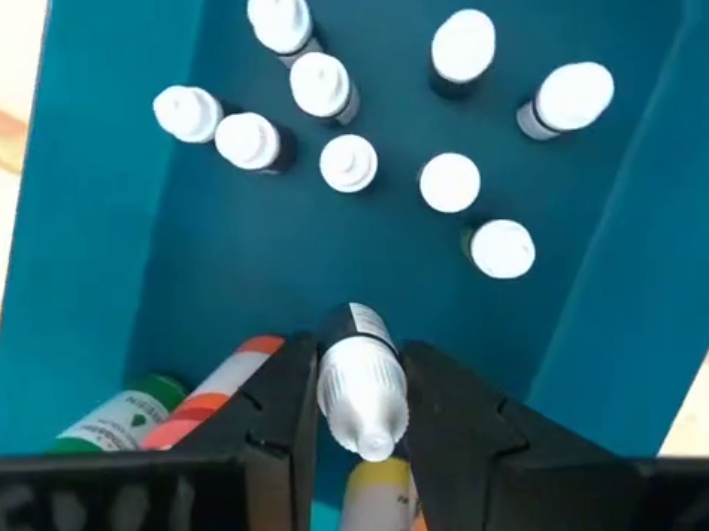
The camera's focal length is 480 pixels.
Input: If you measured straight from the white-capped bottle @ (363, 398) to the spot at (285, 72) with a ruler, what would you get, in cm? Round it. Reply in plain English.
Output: Looks like 14 cm.
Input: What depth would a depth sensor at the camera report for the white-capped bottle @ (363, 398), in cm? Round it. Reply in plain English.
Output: Approximately 8 cm.
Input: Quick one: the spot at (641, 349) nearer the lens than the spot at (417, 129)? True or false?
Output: true
